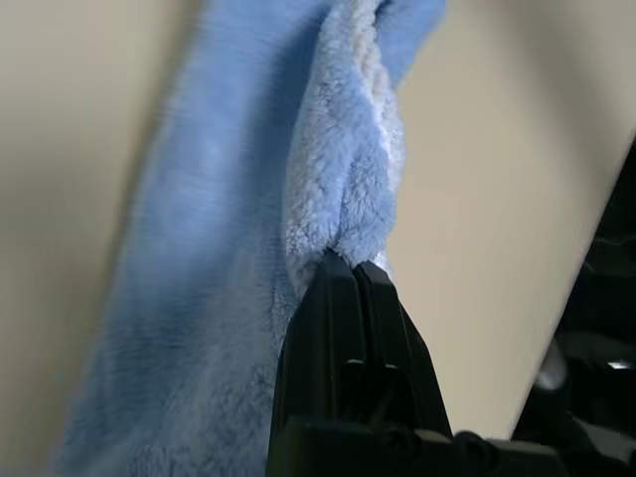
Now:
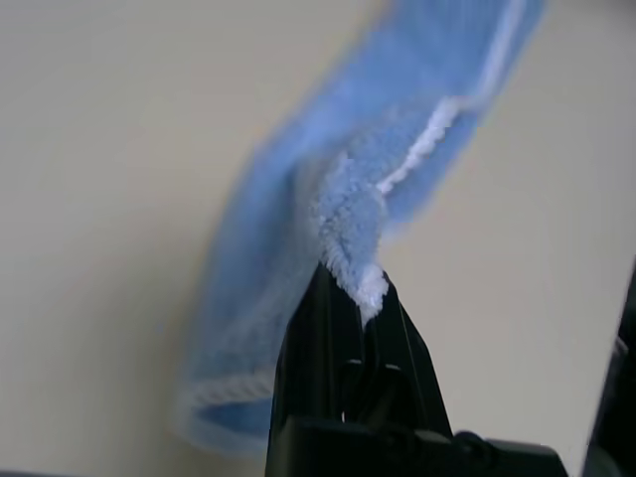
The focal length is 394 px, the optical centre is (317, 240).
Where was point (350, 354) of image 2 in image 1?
on the gripper
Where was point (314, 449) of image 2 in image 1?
on the gripper
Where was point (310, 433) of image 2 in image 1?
on the gripper
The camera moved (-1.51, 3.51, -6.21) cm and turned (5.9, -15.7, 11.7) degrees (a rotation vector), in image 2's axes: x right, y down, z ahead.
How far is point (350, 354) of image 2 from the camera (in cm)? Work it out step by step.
Match in image 1: it moves with the camera, so can't triangulate
Estimated depth ≈ 8.0 cm
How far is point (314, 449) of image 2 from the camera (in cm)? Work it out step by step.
Match in image 1: it moves with the camera, so can't triangulate
Estimated depth ≈ 5.6 cm
